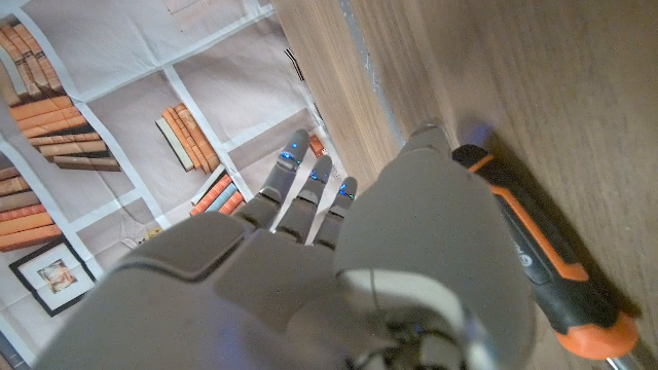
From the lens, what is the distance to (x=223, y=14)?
0.444m

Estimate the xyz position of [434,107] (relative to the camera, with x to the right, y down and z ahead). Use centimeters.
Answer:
(7.8, -6.1, 17.7)

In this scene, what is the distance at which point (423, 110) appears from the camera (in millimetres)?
190

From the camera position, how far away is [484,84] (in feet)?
0.437

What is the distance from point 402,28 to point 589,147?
0.433 ft

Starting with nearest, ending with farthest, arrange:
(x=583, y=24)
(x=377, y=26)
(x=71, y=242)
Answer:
1. (x=583, y=24)
2. (x=377, y=26)
3. (x=71, y=242)

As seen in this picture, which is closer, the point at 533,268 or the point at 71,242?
the point at 533,268

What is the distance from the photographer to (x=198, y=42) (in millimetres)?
441

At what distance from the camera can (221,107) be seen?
45.3 cm

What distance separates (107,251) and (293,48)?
1.643 ft

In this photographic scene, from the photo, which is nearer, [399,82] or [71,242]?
[399,82]

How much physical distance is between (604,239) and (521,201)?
0.036 meters

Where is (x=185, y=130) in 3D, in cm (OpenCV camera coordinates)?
(-28.8, -11.3, 44.5)

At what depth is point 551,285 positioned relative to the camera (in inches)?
4.98

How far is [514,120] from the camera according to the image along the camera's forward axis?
12.7 centimetres

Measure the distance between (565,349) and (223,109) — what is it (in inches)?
21.60

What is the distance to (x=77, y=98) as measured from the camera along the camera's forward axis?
1.342 ft
